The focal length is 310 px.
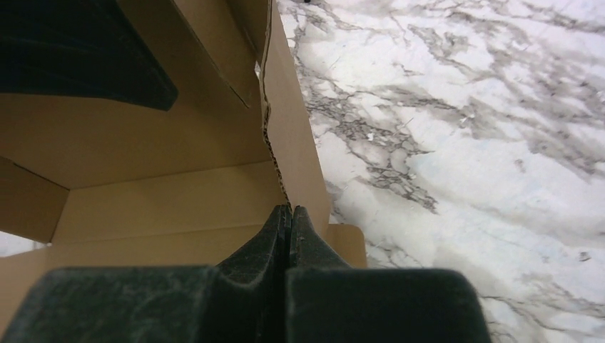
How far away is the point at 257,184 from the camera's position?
0.254 metres

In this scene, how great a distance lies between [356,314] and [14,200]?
34.0 centimetres

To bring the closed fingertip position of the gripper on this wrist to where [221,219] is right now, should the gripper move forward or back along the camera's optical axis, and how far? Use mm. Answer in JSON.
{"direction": "forward", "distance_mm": 107}

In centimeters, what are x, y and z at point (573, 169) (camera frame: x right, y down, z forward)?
(22.0, -0.3, 25.0)

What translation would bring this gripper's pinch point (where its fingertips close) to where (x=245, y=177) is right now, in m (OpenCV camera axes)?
(-0.043, -0.015, 0.107)

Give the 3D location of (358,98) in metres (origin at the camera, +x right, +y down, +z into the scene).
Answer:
(0.056, -0.077, 0.319)

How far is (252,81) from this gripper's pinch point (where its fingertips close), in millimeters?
70

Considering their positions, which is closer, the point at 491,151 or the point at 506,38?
the point at 491,151

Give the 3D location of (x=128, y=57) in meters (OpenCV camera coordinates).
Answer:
(-0.069, -0.046, 0.121)

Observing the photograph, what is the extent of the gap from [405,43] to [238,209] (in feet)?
0.832

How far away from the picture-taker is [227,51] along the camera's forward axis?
13.9 centimetres

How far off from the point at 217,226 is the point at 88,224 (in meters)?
0.129

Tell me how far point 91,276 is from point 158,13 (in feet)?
0.460

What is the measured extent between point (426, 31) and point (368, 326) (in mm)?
379

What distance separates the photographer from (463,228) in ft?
0.808

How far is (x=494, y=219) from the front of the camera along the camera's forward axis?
24.5 cm

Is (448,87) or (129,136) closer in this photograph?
(129,136)

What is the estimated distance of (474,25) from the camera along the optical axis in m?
0.332

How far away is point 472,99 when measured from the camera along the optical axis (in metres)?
0.294

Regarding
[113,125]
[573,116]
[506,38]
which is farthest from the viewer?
[506,38]

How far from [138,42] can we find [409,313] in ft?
0.437

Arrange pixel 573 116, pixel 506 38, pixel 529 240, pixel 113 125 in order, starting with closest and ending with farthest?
pixel 113 125 < pixel 529 240 < pixel 573 116 < pixel 506 38

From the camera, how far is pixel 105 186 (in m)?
0.285

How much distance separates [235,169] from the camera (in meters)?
0.258

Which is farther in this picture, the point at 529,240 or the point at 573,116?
the point at 573,116

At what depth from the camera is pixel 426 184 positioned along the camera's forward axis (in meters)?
0.267

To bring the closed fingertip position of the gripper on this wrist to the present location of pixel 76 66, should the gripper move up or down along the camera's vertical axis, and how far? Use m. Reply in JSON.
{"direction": "up", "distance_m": 0.061}
